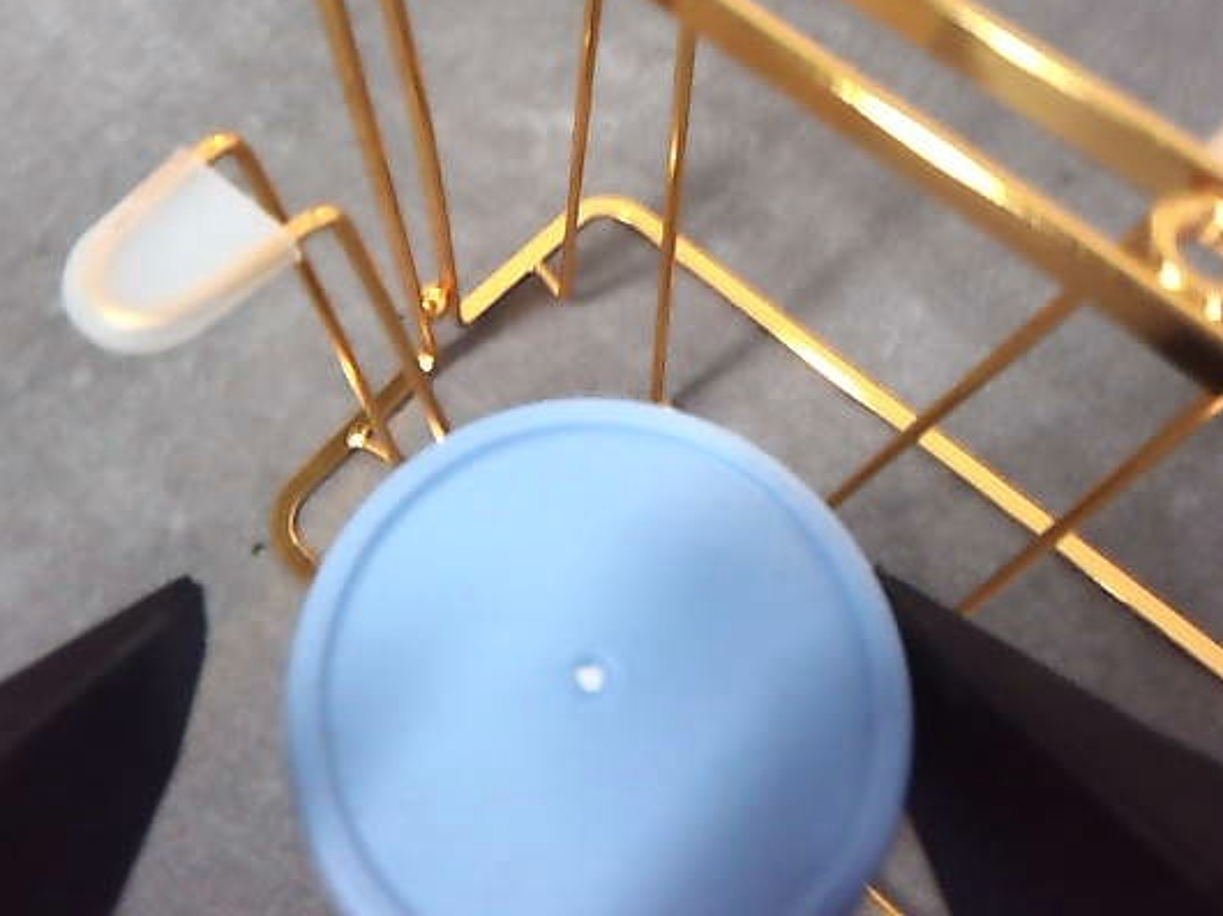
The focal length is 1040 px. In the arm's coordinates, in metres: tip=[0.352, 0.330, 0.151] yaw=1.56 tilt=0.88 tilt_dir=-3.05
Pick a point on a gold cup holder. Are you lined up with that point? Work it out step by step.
Gold cup holder: pixel (866, 98)
Spot straight below the gripper: (536, 608)
Error right in the image ~ 0.033 m
Error up in the image ~ 0.028 m
Image right, in the arm's axes = (cos(yaw), sin(yaw)) = (cos(1.56), sin(1.56)) = (0.011, 1.000)
Image up, in the arm's axes = (-sin(yaw), cos(yaw)) = (-1.000, 0.011)
Move = error right * image right + error up * image up = 0.033 * (0.011, 1.000) + 0.028 * (-1.000, 0.011) = (-0.028, 0.033) m
Target = tip + move = (0.352, 0.330) + (-0.028, 0.033) = (0.324, 0.363) m
Distance to move = sqrt((-0.028)**2 + 0.033**2) = 0.043 m
Lined up (within 0.02 m)? 0.043 >= 0.02, so no
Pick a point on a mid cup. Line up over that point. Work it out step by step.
Mid cup: pixel (598, 663)
Spot straight below the gripper: (536, 608)
Error right in the image ~ 0.008 m
Error up in the image ~ -0.012 m
Image right, in the arm's axes = (cos(yaw), sin(yaw)) = (cos(1.56), sin(1.56)) = (0.011, 1.000)
Image up, in the arm's axes = (-sin(yaw), cos(yaw)) = (-1.000, 0.011)
Move = error right * image right + error up * image up = 0.008 * (0.011, 1.000) + (-0.012) * (-1.000, 0.011) = (0.012, 0.008) m
Target = tip + move = (0.352, 0.330) + (0.012, 0.008) = (0.364, 0.338) m
Distance to move = sqrt(0.012**2 + 0.008**2) = 0.014 m
Lined up already (within 0.02 m)? 0.014 < 0.02, so yes
